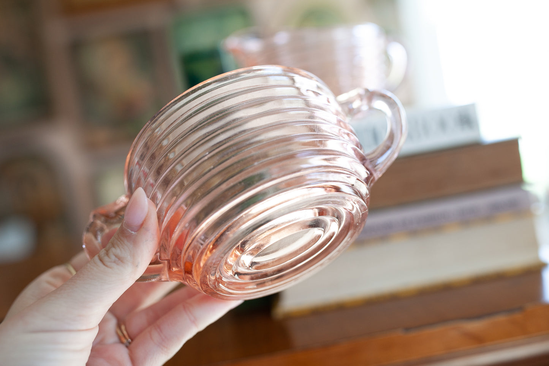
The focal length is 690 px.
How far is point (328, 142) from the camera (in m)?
0.302
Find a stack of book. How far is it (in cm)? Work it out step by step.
Position in the image: (433, 225)
Edges: (275, 315), (521, 170)
Apparent size = sqrt((521 - 275)**2 + (315 - 170)**2) = 286 px
Real size ~ 18.3 cm
Distance from the camera = focal length * real size / apparent size = 690 * 18.3 / 286 = 44.2 cm
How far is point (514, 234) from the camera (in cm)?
44.5
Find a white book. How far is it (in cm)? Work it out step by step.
Position in the image: (418, 264)
Edges: (277, 299), (534, 236)
Apparent size = sqrt((534 - 277)**2 + (299 - 236)**2) = 265 px
Real size ~ 17.1 cm
Distance from the camera = focal length * real size / apparent size = 690 * 17.1 / 265 = 44.5 cm
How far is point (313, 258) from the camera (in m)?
0.339
